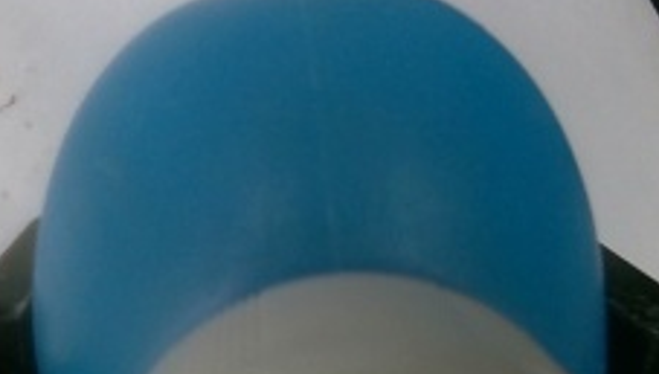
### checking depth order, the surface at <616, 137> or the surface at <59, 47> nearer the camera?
The surface at <59, 47>.

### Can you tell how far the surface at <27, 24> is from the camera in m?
0.191 metres.

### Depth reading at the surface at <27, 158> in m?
0.200 metres.

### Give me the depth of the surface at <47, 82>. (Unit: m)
0.196 metres.

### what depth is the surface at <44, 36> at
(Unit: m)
0.193 metres.

